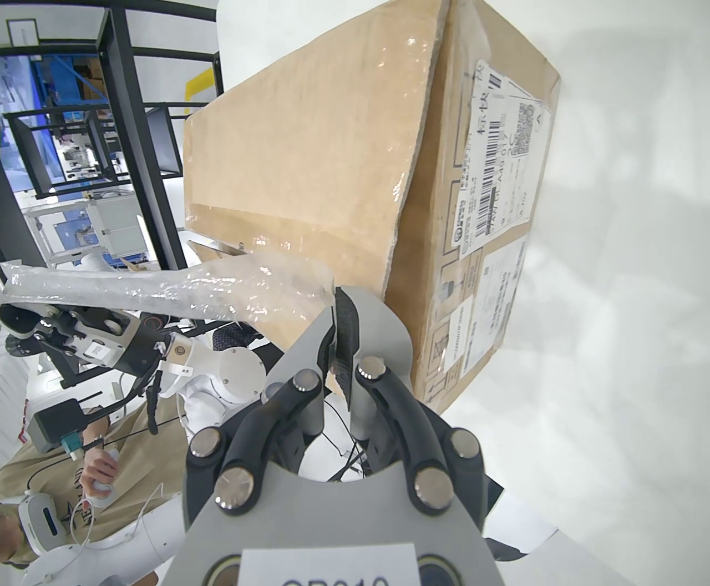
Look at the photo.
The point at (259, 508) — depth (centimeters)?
5.6 centimeters

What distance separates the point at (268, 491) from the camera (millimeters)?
59 millimeters

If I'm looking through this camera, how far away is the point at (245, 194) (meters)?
0.198 meters

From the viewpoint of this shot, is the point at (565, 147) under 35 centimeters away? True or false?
true

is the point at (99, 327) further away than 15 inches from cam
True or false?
false

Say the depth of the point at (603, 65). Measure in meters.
0.145 meters

